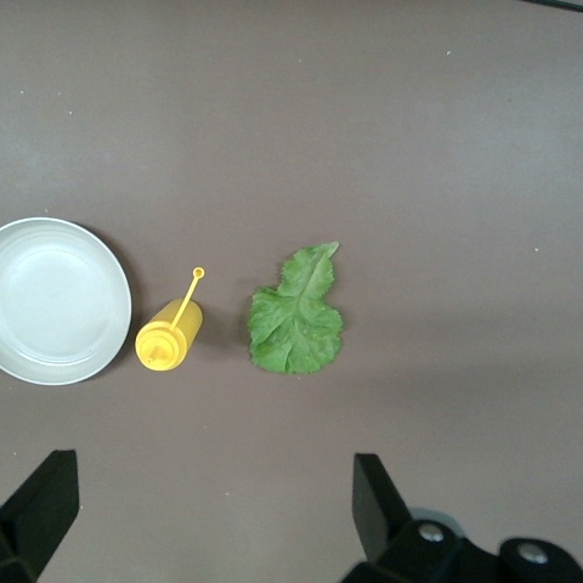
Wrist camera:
Query: Which way must the lettuce leaf at 294,328 move to reach the yellow squeeze bottle at 165,339, left or right?
Result: left
Query: Would the fingertips stop short of being level with the yellow squeeze bottle at 165,339 if the gripper moved 0.5 m the way it points?
Result: Nope
Query: If the gripper moves 0.2 m straight forward, do its fingertips undershoot the position level with the lettuce leaf at 294,328?
Result: Yep
